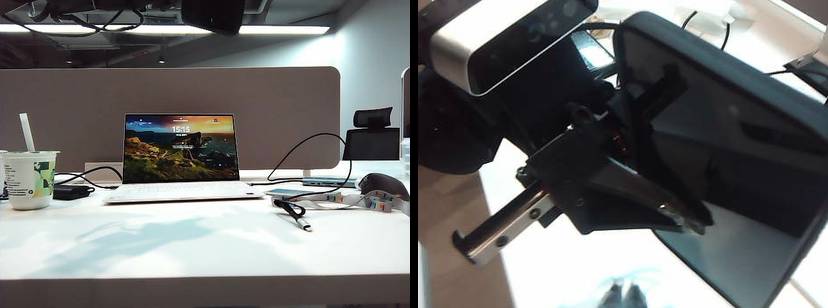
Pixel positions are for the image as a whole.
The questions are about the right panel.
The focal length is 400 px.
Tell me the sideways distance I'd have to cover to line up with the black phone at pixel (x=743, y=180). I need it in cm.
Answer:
Approximately 3.5 cm to the right.
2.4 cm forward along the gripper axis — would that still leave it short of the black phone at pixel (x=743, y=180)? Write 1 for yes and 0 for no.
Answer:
1
